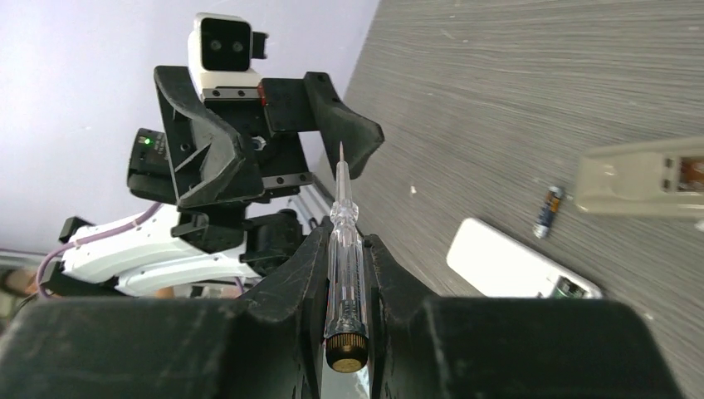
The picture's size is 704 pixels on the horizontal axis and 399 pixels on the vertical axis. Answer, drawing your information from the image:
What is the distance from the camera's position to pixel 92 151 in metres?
0.640

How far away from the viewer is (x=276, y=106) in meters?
0.293

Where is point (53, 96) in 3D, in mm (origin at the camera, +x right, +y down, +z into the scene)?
(-498, -172, 588)

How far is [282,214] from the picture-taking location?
0.504m

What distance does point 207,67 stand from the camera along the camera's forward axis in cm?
29.3

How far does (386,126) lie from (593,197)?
33.2cm

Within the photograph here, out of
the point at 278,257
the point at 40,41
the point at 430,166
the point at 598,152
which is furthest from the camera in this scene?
the point at 40,41

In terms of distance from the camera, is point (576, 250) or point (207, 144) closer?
point (207, 144)

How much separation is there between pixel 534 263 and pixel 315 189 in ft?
1.636

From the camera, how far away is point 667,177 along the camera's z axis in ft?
0.686

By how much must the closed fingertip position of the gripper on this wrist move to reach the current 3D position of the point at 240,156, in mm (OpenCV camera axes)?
(-55, -39, 35)

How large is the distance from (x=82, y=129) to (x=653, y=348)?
0.785m

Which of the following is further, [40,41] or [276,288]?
[40,41]

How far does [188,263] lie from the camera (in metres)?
0.458

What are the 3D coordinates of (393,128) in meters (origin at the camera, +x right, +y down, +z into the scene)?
(0.056, -0.105, 0.520)

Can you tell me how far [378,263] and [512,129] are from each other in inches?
11.26

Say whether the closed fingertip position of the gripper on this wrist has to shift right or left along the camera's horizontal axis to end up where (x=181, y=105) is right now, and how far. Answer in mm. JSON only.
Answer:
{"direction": "left", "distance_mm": 106}

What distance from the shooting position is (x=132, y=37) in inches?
23.41

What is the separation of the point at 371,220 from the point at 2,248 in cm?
68.4

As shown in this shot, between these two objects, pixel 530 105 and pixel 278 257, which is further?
pixel 278 257

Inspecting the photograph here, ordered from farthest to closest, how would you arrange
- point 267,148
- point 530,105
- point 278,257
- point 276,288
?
point 278,257
point 530,105
point 267,148
point 276,288

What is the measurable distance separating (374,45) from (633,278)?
53.1cm

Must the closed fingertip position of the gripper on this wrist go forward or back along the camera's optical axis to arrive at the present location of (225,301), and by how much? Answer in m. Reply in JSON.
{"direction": "back", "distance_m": 0.113}

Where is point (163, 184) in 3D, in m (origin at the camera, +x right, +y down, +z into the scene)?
(-0.172, -0.015, 0.324)

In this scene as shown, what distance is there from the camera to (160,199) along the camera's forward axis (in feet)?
1.121

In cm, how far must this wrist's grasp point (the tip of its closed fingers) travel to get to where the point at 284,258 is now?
33.9

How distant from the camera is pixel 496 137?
0.354m
